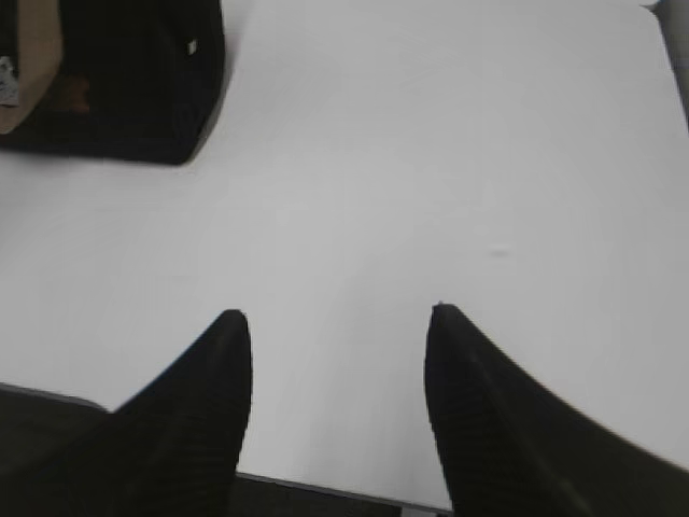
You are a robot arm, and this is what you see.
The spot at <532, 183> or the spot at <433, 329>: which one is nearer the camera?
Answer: spot at <433, 329>
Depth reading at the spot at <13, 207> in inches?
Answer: 15.5
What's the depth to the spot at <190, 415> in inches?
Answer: 3.0
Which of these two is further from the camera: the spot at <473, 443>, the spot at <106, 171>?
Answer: spot at <106, 171>
